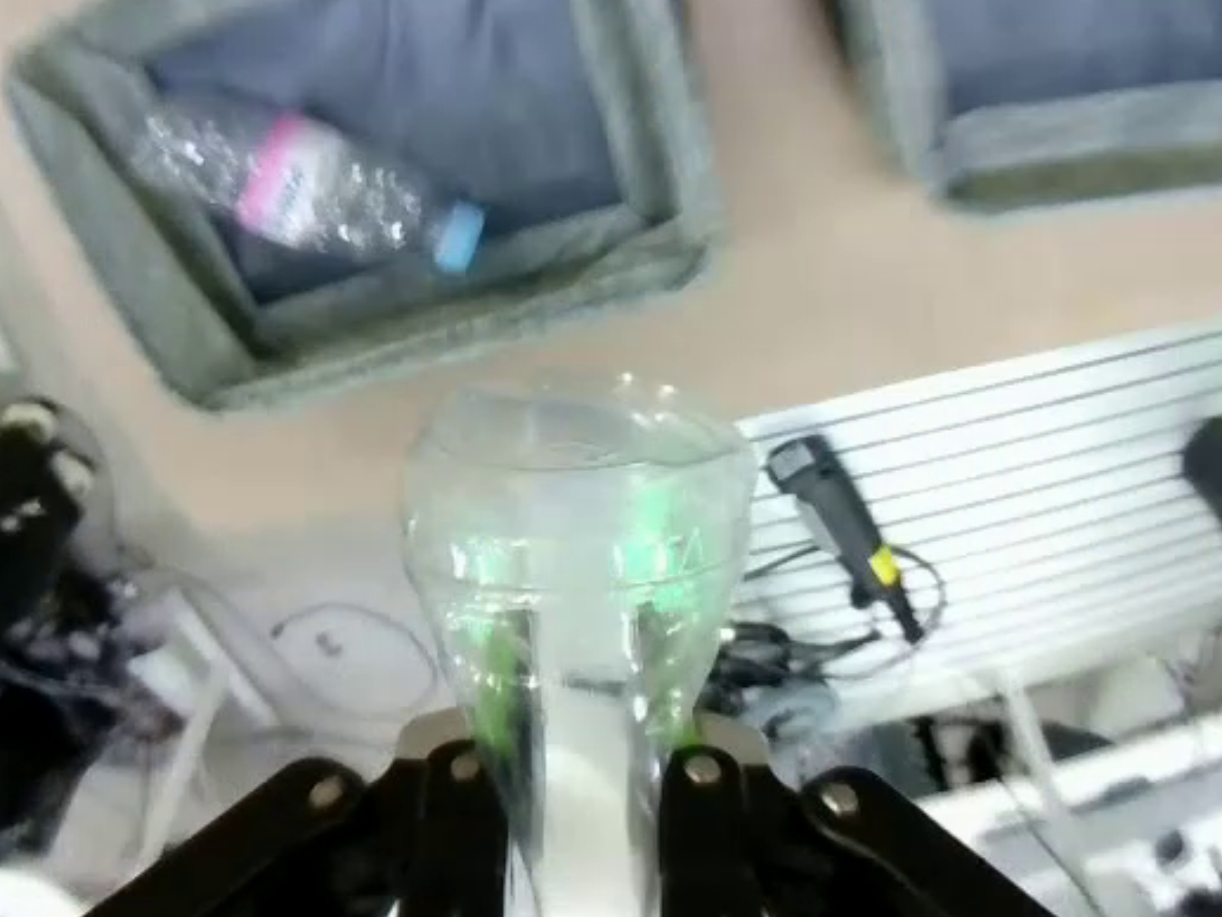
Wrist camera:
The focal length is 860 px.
- How wide does the plastic bottle seen at [287, 176] measure (centimetres)?
- 5.7 centimeters
